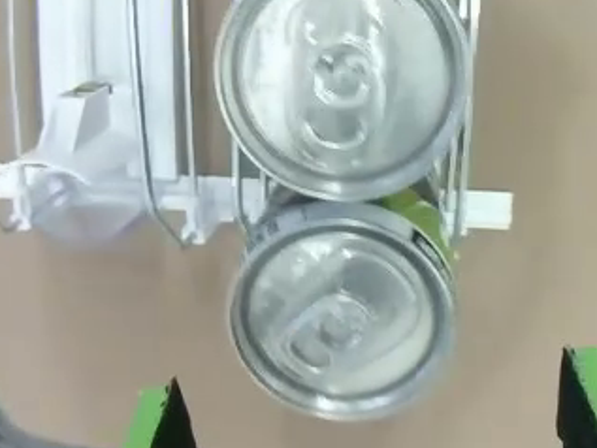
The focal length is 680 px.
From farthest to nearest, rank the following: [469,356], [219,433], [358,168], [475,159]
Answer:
1. [219,433]
2. [469,356]
3. [475,159]
4. [358,168]

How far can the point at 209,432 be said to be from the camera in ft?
1.216

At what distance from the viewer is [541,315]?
0.315 meters

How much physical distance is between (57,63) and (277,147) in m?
0.190

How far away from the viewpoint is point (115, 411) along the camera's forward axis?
37.5cm

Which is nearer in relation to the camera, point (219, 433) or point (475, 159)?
point (475, 159)

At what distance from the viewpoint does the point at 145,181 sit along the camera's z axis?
11.96 inches

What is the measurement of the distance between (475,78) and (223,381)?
0.657ft

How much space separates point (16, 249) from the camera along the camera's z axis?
34.4 cm

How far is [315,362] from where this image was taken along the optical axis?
166mm

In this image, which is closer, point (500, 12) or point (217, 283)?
point (500, 12)

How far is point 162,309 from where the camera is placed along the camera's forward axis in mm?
344

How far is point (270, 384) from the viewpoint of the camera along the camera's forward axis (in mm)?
169

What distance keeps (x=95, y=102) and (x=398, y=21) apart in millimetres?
173

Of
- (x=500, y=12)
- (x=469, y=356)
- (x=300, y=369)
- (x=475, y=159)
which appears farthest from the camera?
(x=469, y=356)

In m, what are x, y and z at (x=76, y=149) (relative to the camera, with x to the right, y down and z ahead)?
(-0.086, -0.028, 0.255)

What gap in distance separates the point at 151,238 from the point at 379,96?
0.690 feet

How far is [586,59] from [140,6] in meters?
0.195

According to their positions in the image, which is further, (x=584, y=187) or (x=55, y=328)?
(x=55, y=328)

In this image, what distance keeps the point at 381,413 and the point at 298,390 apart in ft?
0.070

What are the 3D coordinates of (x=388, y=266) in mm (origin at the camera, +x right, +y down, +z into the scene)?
(20, 10, 155)

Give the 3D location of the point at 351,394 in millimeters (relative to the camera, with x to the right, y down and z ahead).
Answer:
(13, 43, 167)

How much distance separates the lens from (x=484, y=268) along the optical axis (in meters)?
0.311
